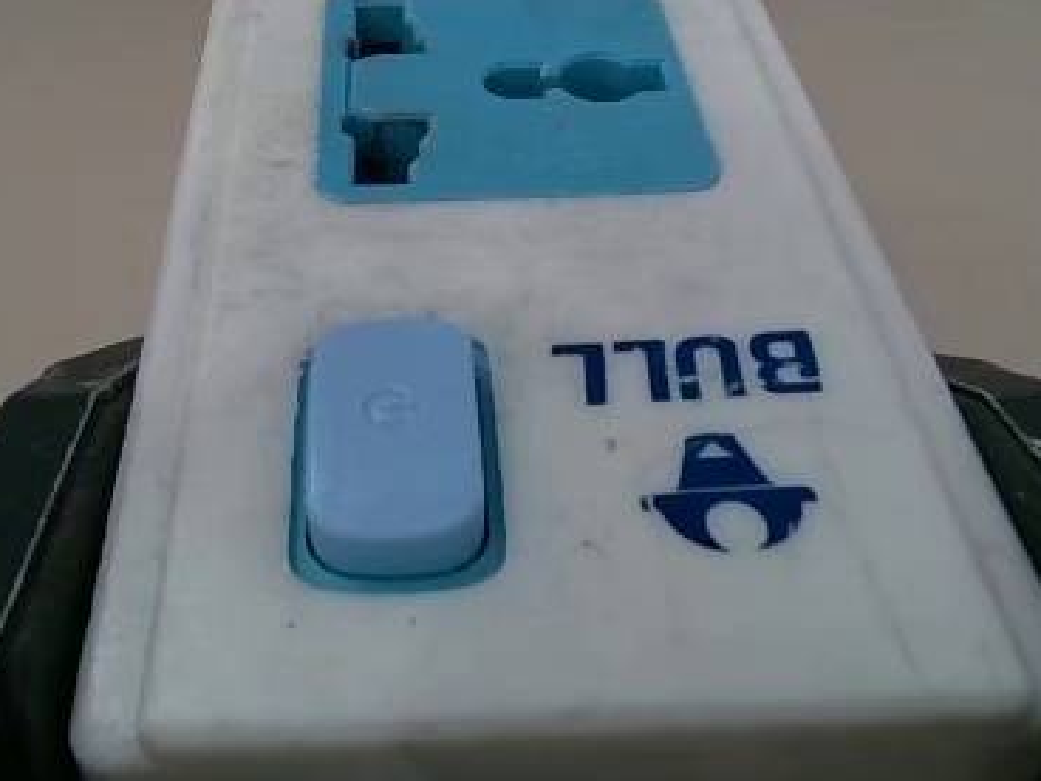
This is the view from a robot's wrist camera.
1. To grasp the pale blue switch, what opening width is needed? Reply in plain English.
0.01 meters
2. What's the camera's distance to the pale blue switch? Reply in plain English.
Roughly 0.07 meters.
